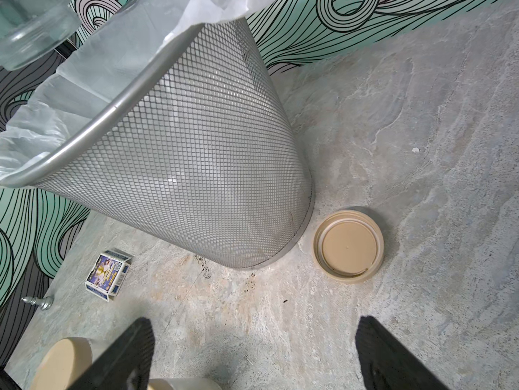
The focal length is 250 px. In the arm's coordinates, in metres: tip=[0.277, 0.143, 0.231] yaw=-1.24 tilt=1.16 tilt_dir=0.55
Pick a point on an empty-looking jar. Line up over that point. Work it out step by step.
Empty-looking jar: pixel (1, 16)
Spot straight below the gripper: (352, 369)
Gap right in the picture ≈ -0.169 m
Gap up in the picture ≈ 0.204 m
Picture right, in the arm's axes = (cos(yaw), sin(yaw)) = (cos(-1.24), sin(-1.24)) = (0.325, -0.946)
Picture up, in the arm's axes = (-sin(yaw), cos(yaw)) = (0.946, 0.325)
Move = gap right × picture right + gap up × picture up = -0.169 × (0.325, -0.946) + 0.204 × (0.946, 0.325) = (0.138, 0.226) m
New position = tip + move = (0.277, 0.143) + (0.138, 0.226) = (0.415, 0.369) m
Length of the move = √(0.138² + 0.226²) = 0.265 m
Already lined up (within 0.02 m)? 0.265 ≥ 0.02, so no
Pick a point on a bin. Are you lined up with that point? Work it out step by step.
Bin: pixel (196, 142)
Spot straight below the gripper: (352, 369)
Gap right in the picture ≈ -0.045 m
Gap up in the picture ≈ 0.116 m
Picture right, in the arm's axes = (cos(yaw), sin(yaw)) = (cos(-1.24), sin(-1.24)) = (0.325, -0.946)
Picture up, in the arm's axes = (-sin(yaw), cos(yaw)) = (0.946, 0.325)
Move = gap right × picture right + gap up × picture up = -0.045 × (0.325, -0.946) + 0.116 × (0.946, 0.325) = (0.095, 0.080) m
New position = tip + move = (0.277, 0.143) + (0.095, 0.080) = (0.372, 0.223) m
Length of the move = √(0.095² + 0.080²) = 0.124 m
Lined up (within 0.02 m)? 0.124 ≥ 0.02, so no
